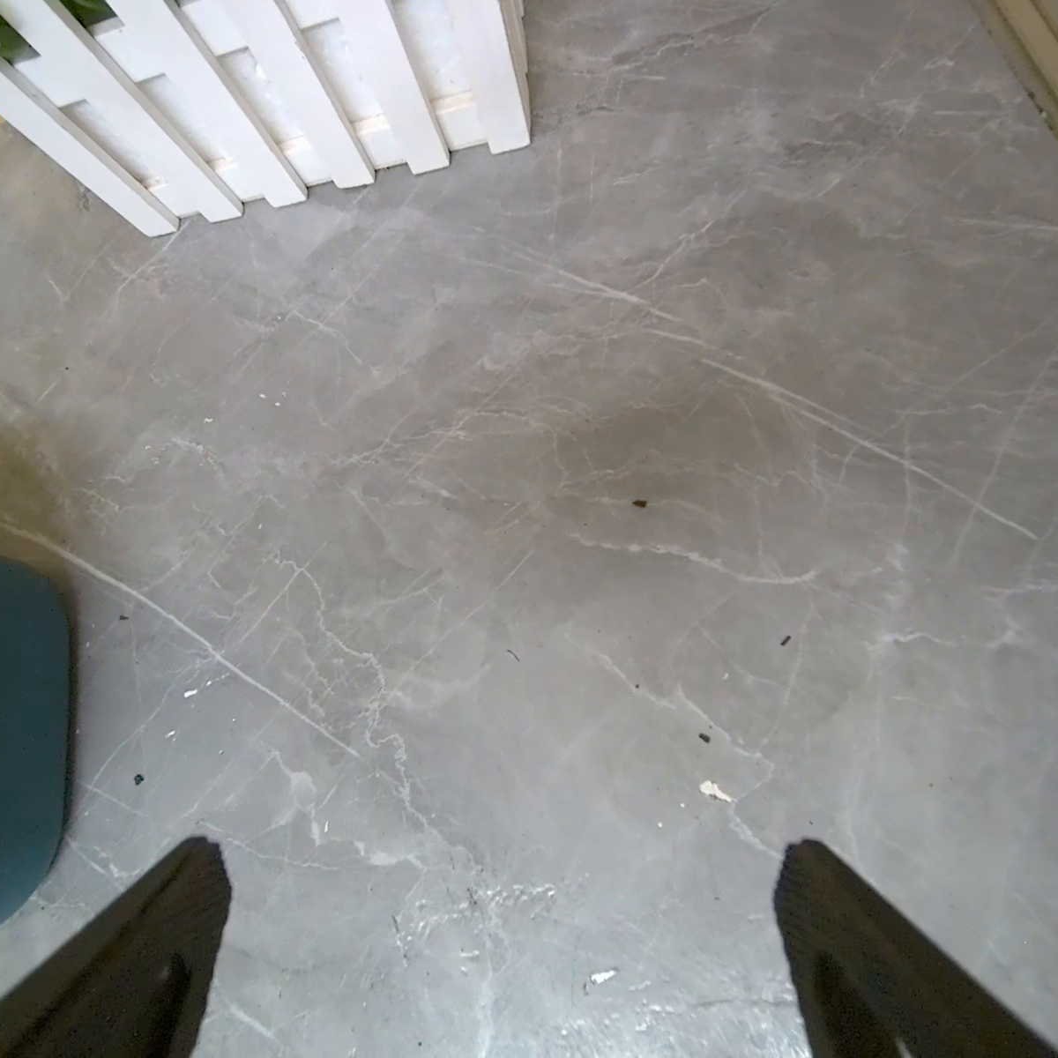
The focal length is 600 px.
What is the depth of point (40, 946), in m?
0.246
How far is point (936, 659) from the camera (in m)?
0.193
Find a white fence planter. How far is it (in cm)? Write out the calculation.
Location: (211, 104)
Endpoints: (3, 117), (528, 117)
Size in the image = 528 - 3 = 525 px
True size: about 21.3 cm
Depth = focal length * true size / size in the image = 600 * 21.3 / 525 = 24.3 cm
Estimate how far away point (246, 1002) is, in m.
0.223
